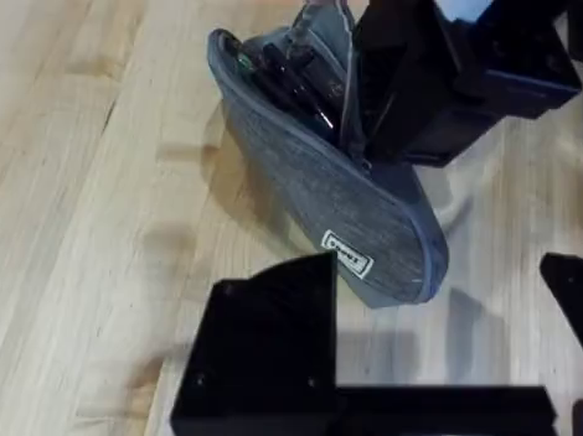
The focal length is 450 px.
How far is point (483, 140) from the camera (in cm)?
38.3
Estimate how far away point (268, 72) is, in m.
0.330
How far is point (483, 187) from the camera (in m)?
0.369
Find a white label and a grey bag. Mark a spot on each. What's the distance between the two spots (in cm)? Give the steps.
White label: at (357, 261), depth ≈ 30.1 cm
Grey bag: at (357, 204), depth ≈ 27.7 cm
Gap across the image ≈ 3.7 cm
Depth gap = 30.1 - 27.7 = 2.4 cm
Distance = √(gap across the image² + depth gap²) = √(3.7² + 2.4²) = 4.4 cm
